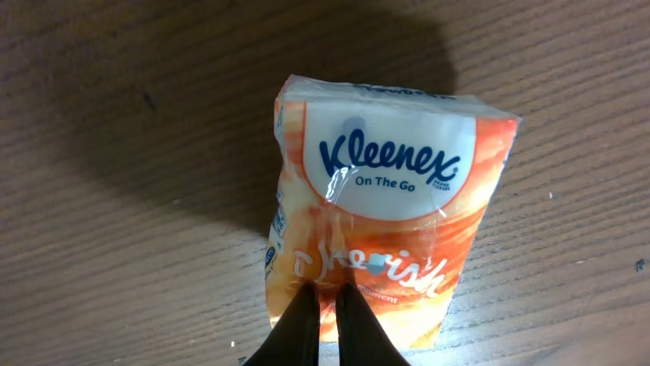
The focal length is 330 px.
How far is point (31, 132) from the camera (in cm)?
9.4
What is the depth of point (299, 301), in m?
0.08
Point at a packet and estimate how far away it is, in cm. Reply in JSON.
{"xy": [396, 150], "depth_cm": 7.2}
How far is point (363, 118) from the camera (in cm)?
7.0
